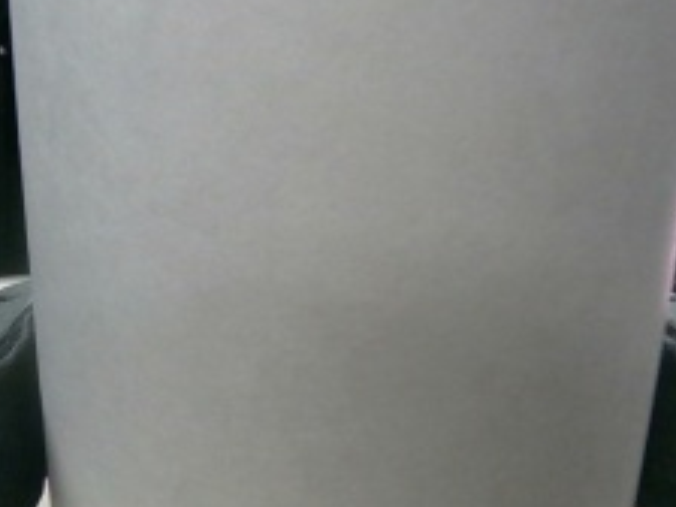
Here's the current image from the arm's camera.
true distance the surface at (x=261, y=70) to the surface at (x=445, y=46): 1.3 cm
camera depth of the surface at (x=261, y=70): 4.6 cm
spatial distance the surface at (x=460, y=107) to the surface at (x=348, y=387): 2.2 cm
